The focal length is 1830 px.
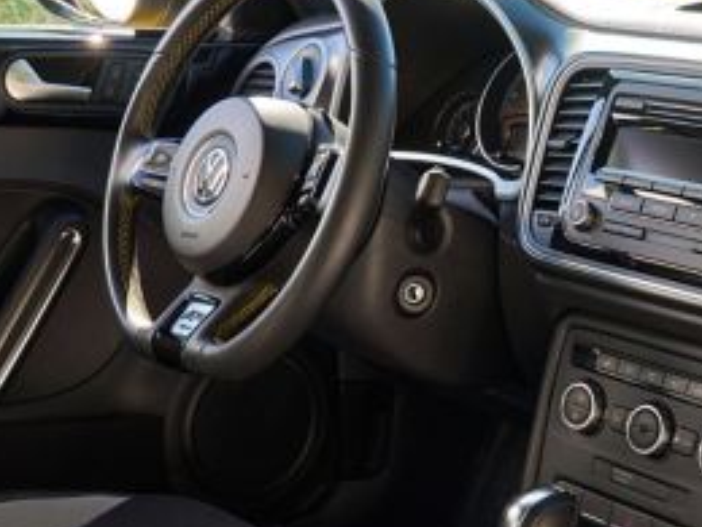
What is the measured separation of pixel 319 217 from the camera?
185 centimetres

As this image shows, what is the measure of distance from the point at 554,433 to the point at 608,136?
350mm

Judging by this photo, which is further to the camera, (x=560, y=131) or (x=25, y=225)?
(x=25, y=225)

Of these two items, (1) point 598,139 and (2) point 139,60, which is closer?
(1) point 598,139

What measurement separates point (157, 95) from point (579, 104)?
1.64ft

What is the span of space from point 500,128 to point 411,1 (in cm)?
20

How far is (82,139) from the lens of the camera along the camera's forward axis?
2.58m

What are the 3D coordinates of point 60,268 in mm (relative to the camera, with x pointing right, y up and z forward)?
(-393, -9, 2532)

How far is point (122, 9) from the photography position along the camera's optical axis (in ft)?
8.83

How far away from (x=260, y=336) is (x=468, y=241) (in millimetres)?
401

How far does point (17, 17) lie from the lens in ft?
8.60

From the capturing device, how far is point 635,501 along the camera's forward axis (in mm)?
1961

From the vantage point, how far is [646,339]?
195 centimetres

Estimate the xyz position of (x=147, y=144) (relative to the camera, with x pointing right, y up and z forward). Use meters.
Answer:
(-0.23, 0.14, 2.16)

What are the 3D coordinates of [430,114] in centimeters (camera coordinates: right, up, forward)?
(11, 20, 243)

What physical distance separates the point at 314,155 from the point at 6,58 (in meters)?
0.75

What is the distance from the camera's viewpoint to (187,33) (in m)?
2.14

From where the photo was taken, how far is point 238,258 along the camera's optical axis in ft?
6.18

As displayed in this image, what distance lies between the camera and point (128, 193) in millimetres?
2149

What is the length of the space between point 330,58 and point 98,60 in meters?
0.65
